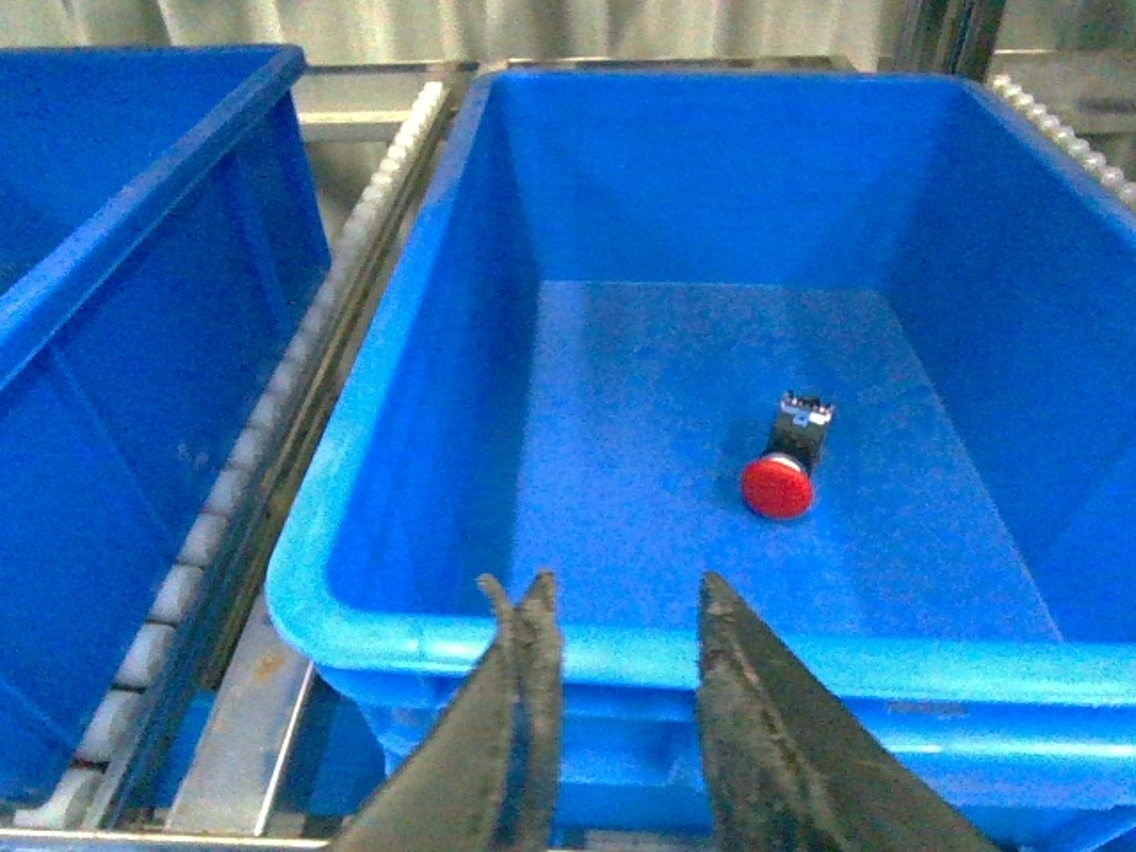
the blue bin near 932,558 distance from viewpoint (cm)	37.9
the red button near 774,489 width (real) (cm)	3.8
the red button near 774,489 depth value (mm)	387
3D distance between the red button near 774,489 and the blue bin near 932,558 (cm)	9.2
